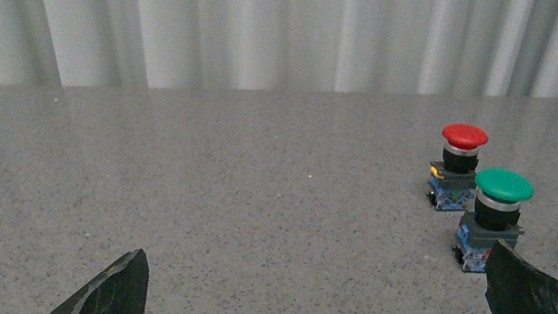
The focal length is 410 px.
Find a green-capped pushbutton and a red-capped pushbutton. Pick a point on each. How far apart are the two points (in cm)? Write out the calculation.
Green-capped pushbutton: pixel (504, 185), depth ≈ 28.2 cm
Red-capped pushbutton: pixel (468, 136), depth ≈ 35.3 cm
Gap in the image plane ≈ 4.1 cm
Depth gap = 35.3 - 28.2 = 7.1 cm
Straight-line distance = √(gap in the image plane² + depth gap²) = √(4.1² + 7.1²) = 8.2 cm
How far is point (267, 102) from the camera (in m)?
0.646
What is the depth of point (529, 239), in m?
0.349
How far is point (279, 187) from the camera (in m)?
0.420
